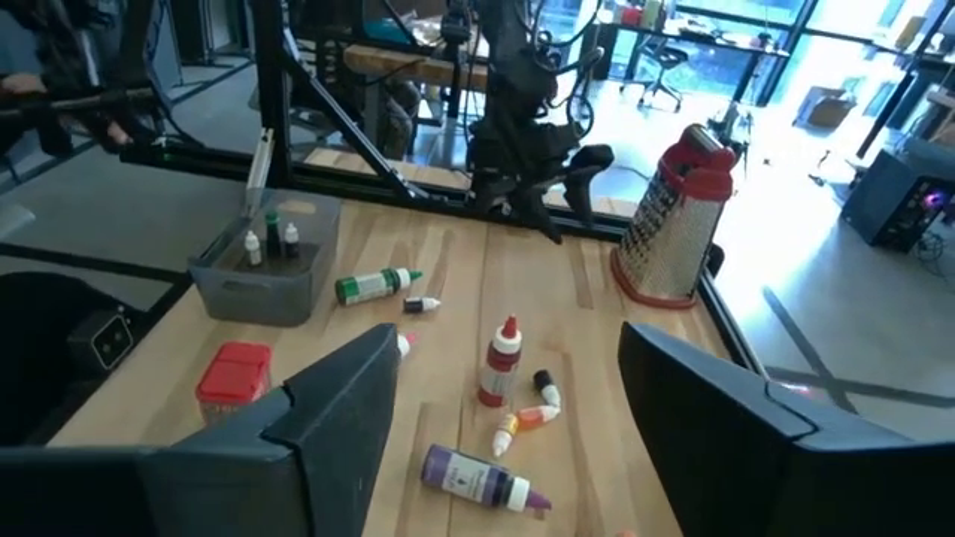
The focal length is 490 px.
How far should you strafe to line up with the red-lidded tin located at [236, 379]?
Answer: Left by 21.5 centimeters.
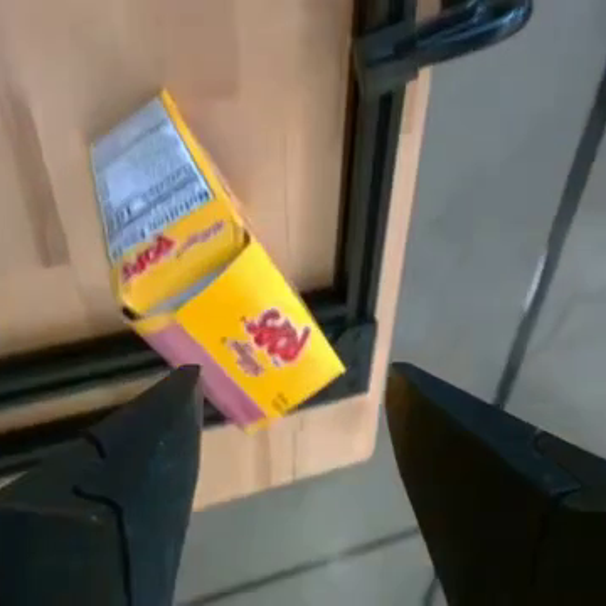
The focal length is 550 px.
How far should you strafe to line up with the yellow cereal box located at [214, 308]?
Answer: Left by 2.1 centimeters.
